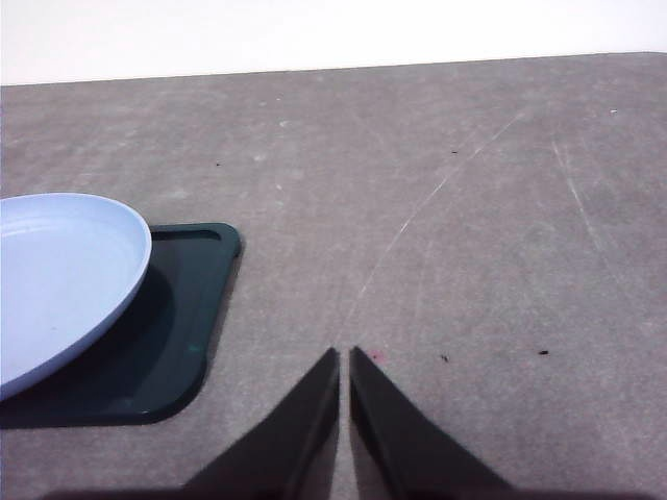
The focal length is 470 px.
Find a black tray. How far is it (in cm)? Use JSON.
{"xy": [142, 372], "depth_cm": 24.9}
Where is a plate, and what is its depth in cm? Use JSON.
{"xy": [75, 250], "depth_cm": 32.8}
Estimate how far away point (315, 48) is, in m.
0.647
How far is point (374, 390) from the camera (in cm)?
9.8
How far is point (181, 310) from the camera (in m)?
0.285
